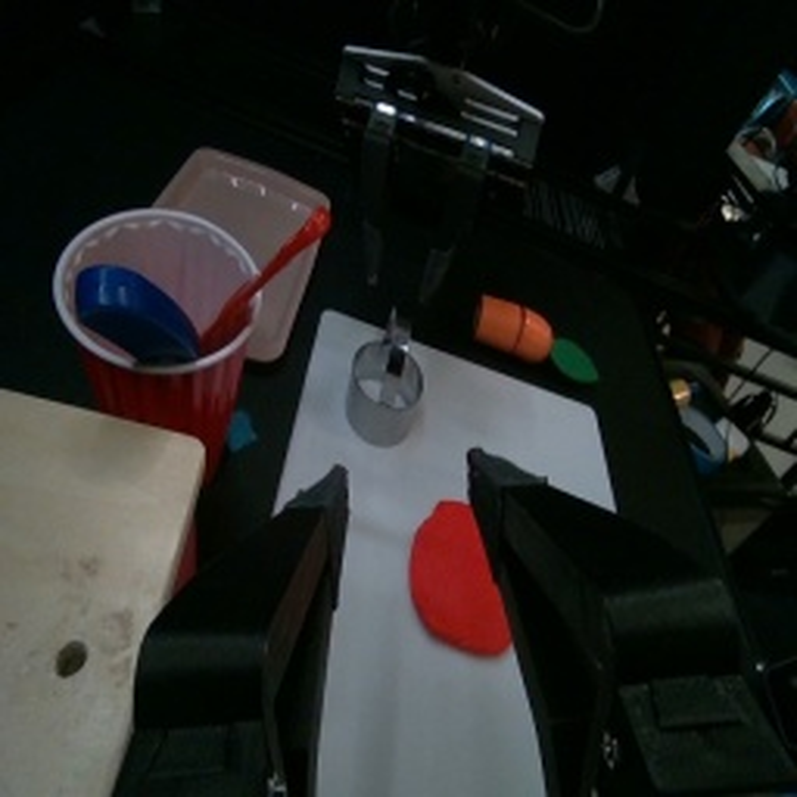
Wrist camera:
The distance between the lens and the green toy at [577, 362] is 19 inches.
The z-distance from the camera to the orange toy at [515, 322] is 17 inches.
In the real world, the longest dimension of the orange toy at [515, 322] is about 3 inches.
